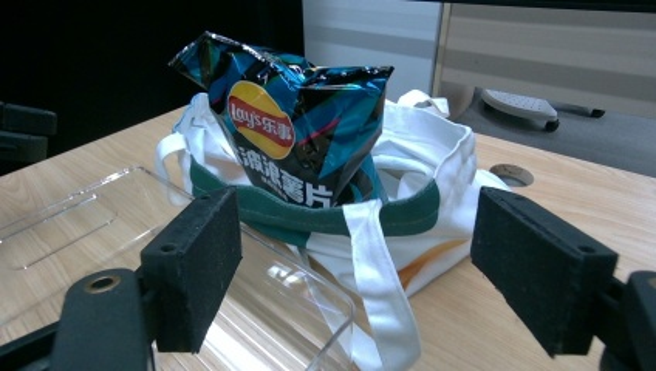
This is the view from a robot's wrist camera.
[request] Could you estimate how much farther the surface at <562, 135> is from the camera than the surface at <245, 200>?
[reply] Approximately 55.3 in.
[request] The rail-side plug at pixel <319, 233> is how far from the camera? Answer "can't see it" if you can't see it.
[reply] can't see it
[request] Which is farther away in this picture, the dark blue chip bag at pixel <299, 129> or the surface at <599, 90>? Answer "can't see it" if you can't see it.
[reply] That would be the surface at <599, 90>.
